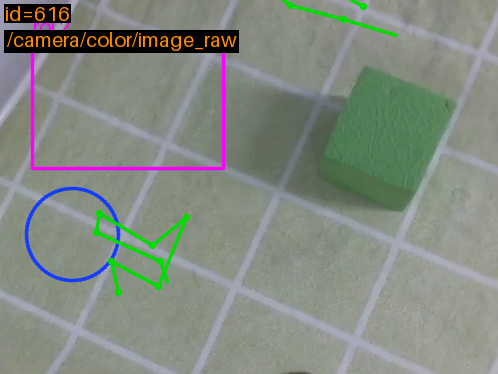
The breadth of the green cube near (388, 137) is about 1.4 inches.
